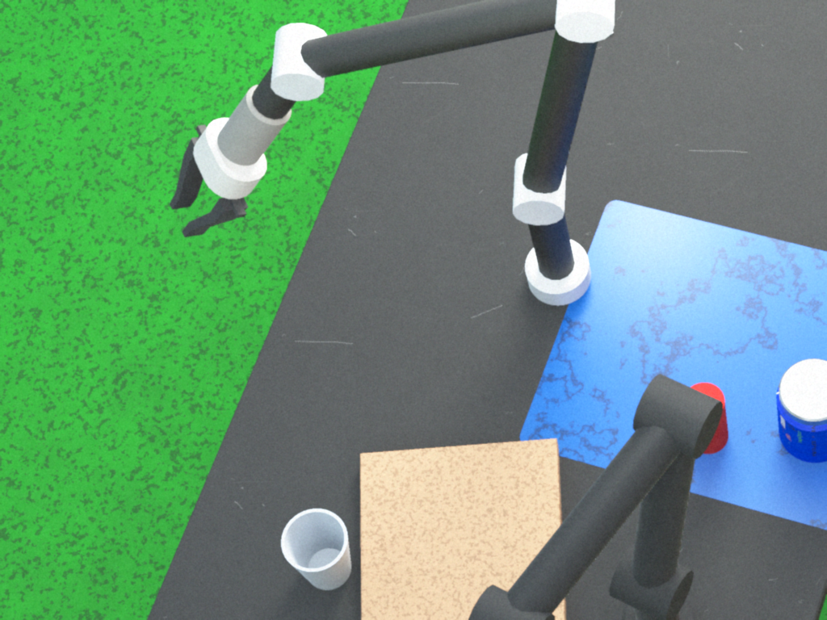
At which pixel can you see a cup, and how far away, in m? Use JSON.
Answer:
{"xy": [318, 548], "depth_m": 2.694}

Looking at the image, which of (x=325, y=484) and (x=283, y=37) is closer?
(x=283, y=37)

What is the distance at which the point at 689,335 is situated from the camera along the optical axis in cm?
274.8

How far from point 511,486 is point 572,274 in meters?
0.24

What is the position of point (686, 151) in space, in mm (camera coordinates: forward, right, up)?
(2849, 300, 174)

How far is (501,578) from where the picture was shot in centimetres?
263.5

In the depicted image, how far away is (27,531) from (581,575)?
1573 millimetres

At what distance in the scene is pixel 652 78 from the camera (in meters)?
2.90

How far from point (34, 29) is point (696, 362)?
1719mm

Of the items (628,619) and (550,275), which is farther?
(550,275)

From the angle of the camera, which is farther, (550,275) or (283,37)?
(550,275)

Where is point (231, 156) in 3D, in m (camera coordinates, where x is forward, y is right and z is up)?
(2.608, -0.183, 0.154)

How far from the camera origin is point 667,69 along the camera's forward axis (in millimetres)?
2900

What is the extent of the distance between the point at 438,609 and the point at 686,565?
256mm

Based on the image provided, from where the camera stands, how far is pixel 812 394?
258.2 centimetres

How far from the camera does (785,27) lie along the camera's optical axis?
2901 mm

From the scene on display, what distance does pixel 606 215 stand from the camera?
2828 mm

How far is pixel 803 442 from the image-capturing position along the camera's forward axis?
2616 mm
